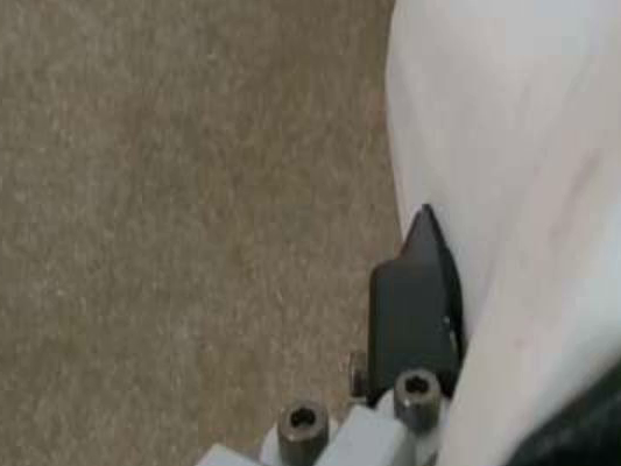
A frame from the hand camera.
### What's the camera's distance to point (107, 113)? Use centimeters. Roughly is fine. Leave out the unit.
38

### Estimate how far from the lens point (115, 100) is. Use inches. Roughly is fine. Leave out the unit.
15

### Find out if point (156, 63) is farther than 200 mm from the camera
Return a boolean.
True

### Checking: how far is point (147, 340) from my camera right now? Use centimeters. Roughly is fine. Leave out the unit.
36

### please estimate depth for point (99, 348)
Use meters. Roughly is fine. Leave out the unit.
0.35

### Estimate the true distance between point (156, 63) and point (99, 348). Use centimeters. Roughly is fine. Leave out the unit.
15

